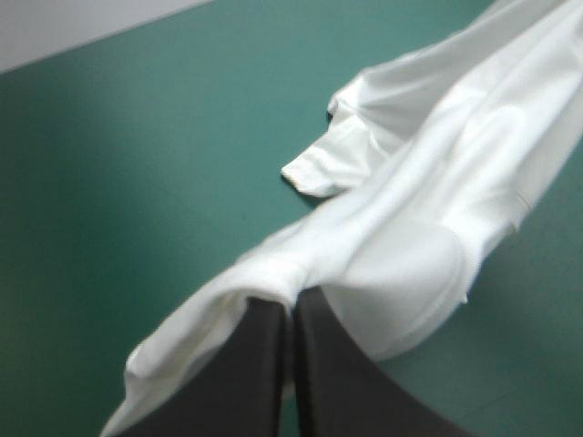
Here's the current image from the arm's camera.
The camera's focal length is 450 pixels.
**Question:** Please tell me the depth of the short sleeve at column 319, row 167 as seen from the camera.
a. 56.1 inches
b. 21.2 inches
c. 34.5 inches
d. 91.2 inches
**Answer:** b. 21.2 inches

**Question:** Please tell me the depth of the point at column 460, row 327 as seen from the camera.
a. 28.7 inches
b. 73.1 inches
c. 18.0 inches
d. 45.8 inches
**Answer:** c. 18.0 inches

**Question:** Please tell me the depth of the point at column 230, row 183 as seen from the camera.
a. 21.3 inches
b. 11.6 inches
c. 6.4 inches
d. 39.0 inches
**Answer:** a. 21.3 inches

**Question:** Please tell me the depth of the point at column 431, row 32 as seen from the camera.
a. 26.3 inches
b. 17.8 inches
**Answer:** a. 26.3 inches

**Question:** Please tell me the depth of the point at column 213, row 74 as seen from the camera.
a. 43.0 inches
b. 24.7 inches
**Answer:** b. 24.7 inches

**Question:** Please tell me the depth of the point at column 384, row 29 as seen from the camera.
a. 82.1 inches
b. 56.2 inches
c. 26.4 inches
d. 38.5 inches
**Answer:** c. 26.4 inches

